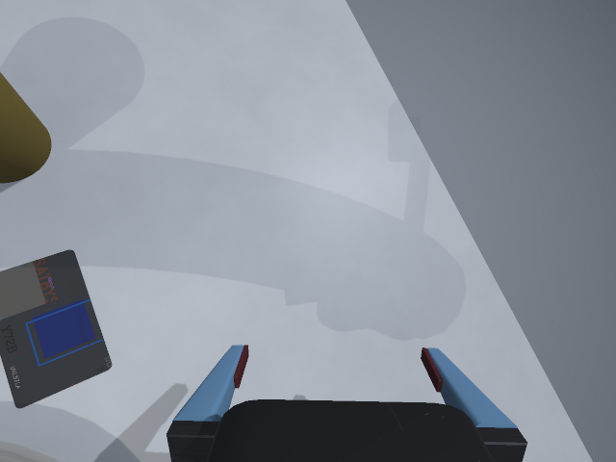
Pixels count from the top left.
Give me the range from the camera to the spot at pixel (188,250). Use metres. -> 0.225 m.
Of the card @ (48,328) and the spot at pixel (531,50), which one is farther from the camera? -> The spot at pixel (531,50).
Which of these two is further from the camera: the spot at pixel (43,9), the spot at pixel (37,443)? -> The spot at pixel (43,9).
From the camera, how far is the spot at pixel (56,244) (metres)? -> 0.206 m.
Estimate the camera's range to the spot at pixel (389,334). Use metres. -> 0.250 m.
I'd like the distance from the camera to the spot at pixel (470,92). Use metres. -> 1.312 m.
